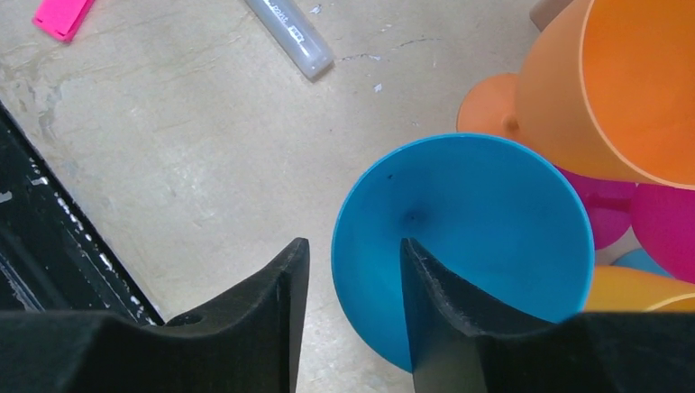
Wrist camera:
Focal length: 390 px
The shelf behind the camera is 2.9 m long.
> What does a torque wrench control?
How tightly a fastener is turned
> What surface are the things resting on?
A worn, light beige surface
> Estimate the distance from the camera to the spot at (630,282). A rough figure will do. Answer in a sentence.
The scene depth at the spot at (630,282) is 15 cm.
> Distance between the worktop seen at (195,144) and the spot at (434,84) please
A rough figure will do. Answer in a sentence.
The worktop seen at (195,144) and the spot at (434,84) sit about 18 cm from each other.
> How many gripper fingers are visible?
There are two gripper fingers visible.
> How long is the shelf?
2.9 m
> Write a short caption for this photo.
A dark gripper reaches toward a blue plastic cup beside other colourful cups.
